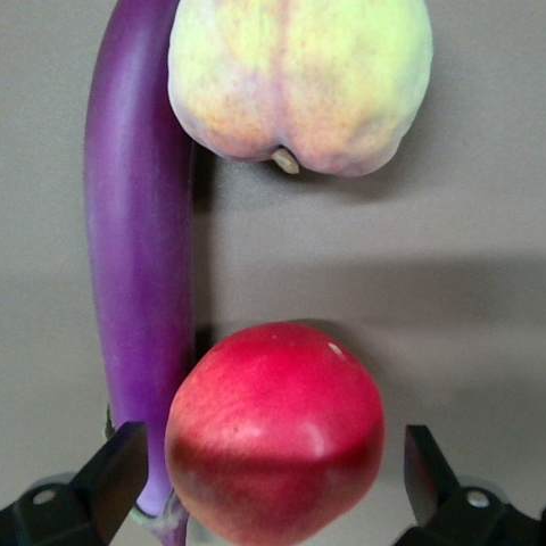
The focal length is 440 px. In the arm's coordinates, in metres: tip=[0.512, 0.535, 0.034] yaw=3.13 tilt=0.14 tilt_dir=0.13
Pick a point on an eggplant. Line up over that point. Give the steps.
Eggplant: pixel (138, 147)
Spot straight below the gripper: (279, 434)
Gap right in the picture ≈ -0.046 m
Gap up in the picture ≈ 0.105 m
Picture right, in the arm's axes = (cos(yaw), sin(yaw)) = (cos(3.13), sin(3.13)) = (-1.000, 0.012)
Picture up, in the arm's axes = (-sin(yaw), cos(yaw)) = (-0.012, -1.000)
Move = gap right · picture right + gap up · picture up = -0.046 · (-1.000, 0.012) + 0.105 · (-0.012, -1.000) = (0.045, -0.106) m
Target = tip + move = (0.512, 0.535) + (0.045, -0.106) = (0.557, 0.429) m
Distance to move = √(0.045² + (-0.106)²) = 0.115 m
Lined up before the move (within 0.02 m)? 0.115 ≥ 0.02, so no
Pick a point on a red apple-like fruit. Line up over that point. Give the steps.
Red apple-like fruit: pixel (274, 444)
Spot straight below the gripper: (279, 434)
Gap right in the picture ≈ 0.004 m
Gap up in the picture ≈ 0.011 m, ignoring height (the point only appears below the landing spot because of the viewpoint)
Picture right, in the arm's axes = (cos(yaw), sin(yaw)) = (cos(3.13), sin(3.13)) = (-1.000, 0.012)
Picture up, in the arm's axes = (-sin(yaw), cos(yaw)) = (-0.012, -1.000)
Move = gap right · picture right + gap up · picture up = 0.004 · (-1.000, 0.012) + 0.011 · (-0.012, -1.000) = (-0.004, -0.011) m
Target = tip + move = (0.512, 0.535) + (-0.004, -0.011) = (0.508, 0.524) m
Distance to move = √((-0.004)² + (-0.011)²) = 0.012 m
Lined up before the move (within 0.02 m)? 0.012 < 0.02, so yes
